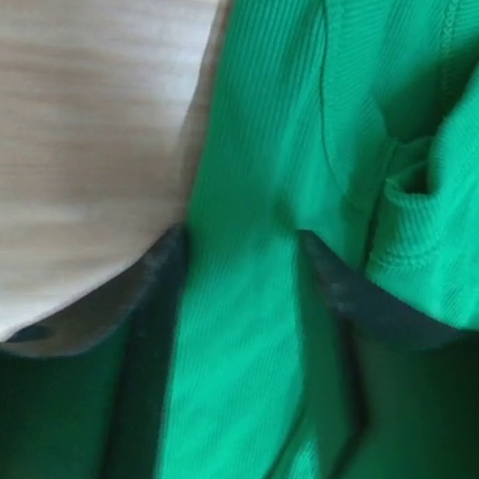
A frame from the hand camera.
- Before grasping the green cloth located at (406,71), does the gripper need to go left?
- nope
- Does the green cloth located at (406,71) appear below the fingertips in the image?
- Nope.
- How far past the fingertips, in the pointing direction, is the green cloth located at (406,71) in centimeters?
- The green cloth located at (406,71) is 4.3 cm ahead.
